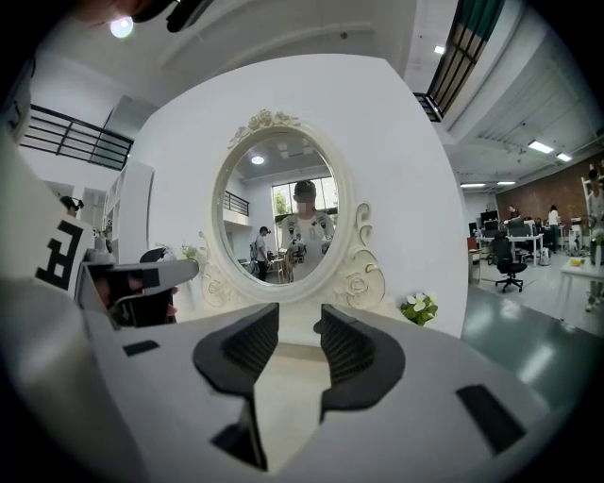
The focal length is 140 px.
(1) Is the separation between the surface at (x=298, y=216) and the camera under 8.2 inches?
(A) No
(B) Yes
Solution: A
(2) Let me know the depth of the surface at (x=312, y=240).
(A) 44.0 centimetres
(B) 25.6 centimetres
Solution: A
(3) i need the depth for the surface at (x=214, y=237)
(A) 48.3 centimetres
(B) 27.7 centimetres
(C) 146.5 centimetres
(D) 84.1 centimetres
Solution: A
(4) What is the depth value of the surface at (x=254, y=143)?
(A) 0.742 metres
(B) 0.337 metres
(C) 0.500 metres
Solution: C
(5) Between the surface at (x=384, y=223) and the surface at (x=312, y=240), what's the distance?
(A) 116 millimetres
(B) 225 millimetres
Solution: B
